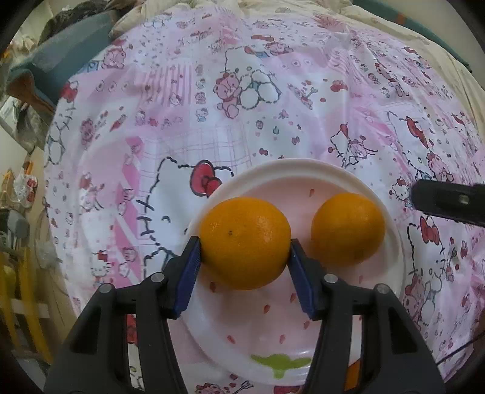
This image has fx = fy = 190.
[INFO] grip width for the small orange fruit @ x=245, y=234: 2.1 inches
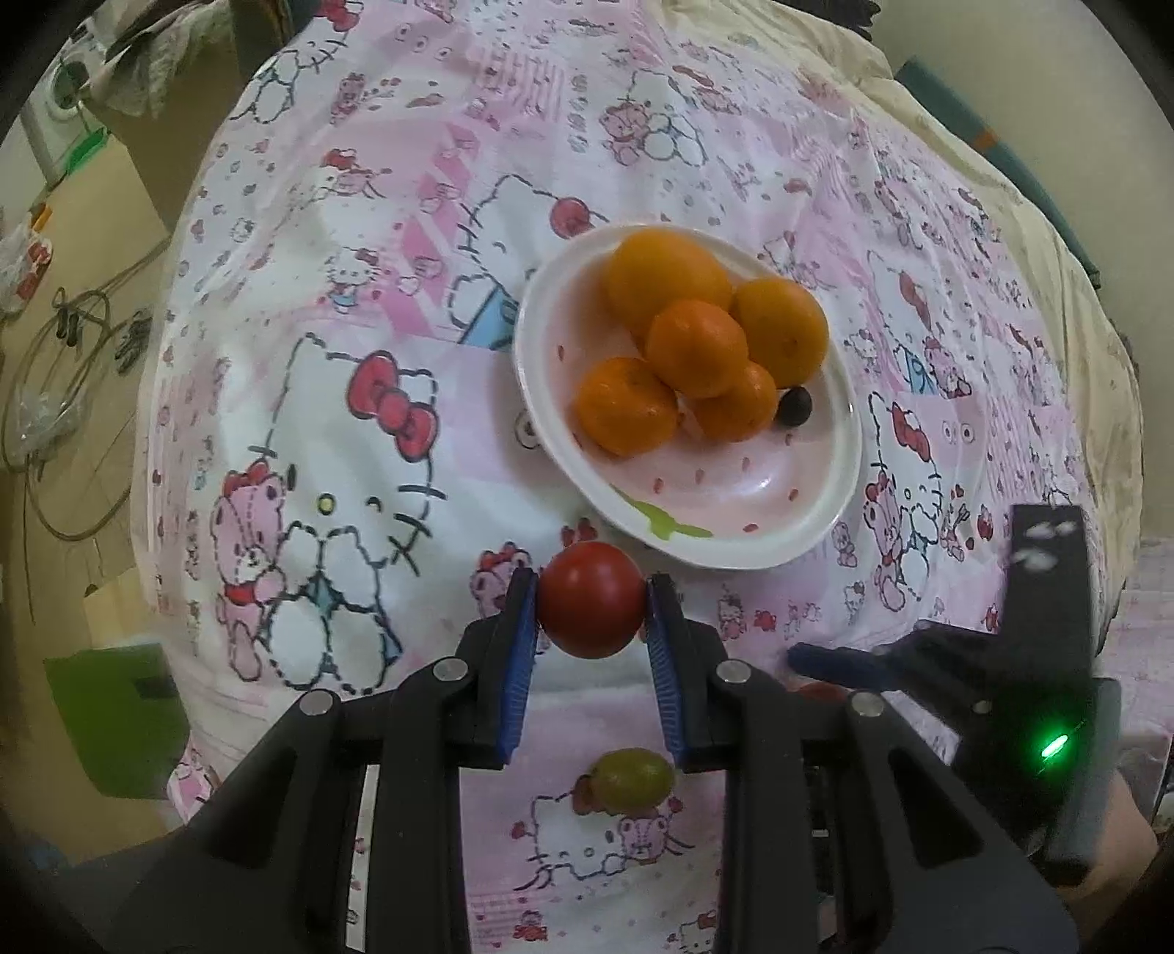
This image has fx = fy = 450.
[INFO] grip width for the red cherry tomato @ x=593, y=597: 1.2 inches
